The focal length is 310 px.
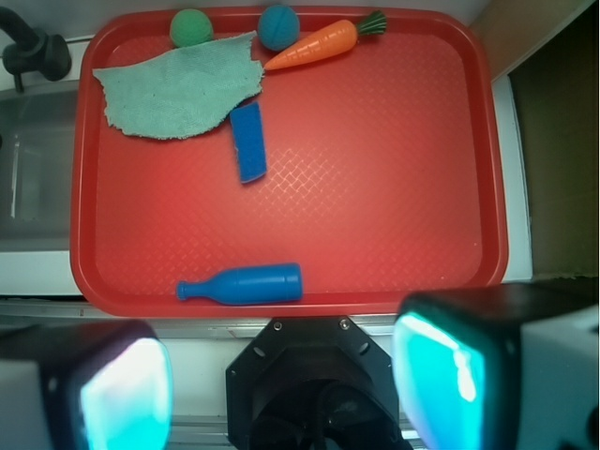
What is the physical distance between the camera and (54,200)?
302 mm

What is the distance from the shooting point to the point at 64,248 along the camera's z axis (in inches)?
11.74

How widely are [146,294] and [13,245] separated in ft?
0.520

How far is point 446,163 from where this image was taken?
30.7 centimetres

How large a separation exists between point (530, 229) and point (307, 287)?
249mm

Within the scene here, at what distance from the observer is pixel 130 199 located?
0.296m

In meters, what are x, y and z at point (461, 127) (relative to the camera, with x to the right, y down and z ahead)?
(0.183, -0.106, 0.311)

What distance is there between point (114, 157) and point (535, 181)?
43.3 cm

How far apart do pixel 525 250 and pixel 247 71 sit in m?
0.342

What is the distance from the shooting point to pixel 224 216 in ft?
0.971

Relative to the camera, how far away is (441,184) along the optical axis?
30.5 cm

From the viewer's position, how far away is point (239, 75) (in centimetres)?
30.1

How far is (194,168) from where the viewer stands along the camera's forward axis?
29.9 cm

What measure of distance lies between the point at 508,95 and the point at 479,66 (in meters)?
0.053

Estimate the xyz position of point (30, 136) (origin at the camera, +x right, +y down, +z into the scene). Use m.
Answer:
(-0.271, -0.099, 0.306)

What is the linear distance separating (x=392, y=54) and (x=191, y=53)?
0.206 metres

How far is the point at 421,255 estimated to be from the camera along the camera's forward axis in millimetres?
298

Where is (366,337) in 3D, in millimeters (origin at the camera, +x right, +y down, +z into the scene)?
(71, 95, 270)
